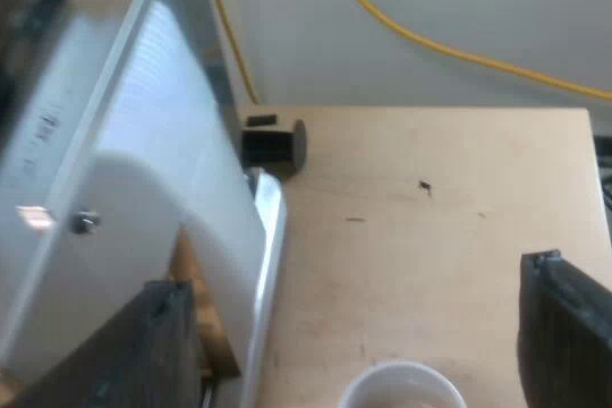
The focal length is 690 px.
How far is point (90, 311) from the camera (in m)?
0.27
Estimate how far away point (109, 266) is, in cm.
28.9
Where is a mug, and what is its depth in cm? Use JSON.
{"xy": [404, 394], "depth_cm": 47.5}
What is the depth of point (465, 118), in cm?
70.2
